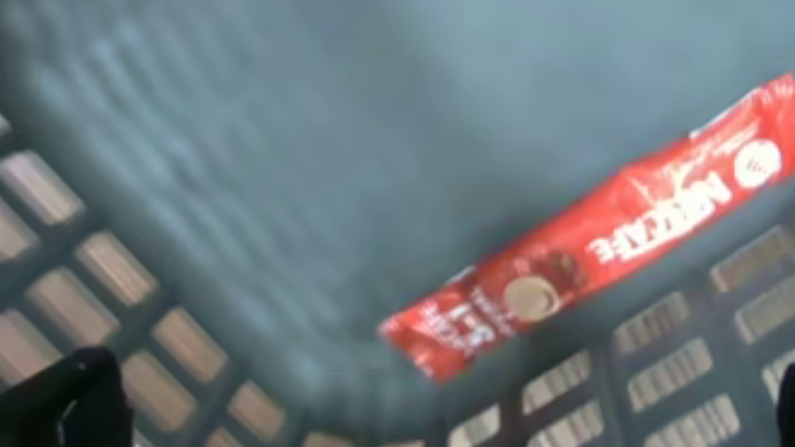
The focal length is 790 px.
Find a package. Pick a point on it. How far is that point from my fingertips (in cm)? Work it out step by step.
Where the fingertips would meet: pixel (458, 389), depth: about 9.5 cm
Package: pixel (750, 148), depth: about 23.6 cm
Ahead = object depth - fingertip depth = 23.6 - 9.5 = 14.1 cm
Right of the fingertips: about 8.7 cm
Down from the fingertips: about -2.3 cm
Total distance = sqrt(ahead^2 + right^2 + down^2) = sqrt(14.1^2 + 8.7^2 + (-2.3)^2) = 16.7 cm
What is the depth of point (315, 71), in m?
0.250
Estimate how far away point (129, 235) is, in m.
0.262
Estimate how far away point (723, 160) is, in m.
0.238
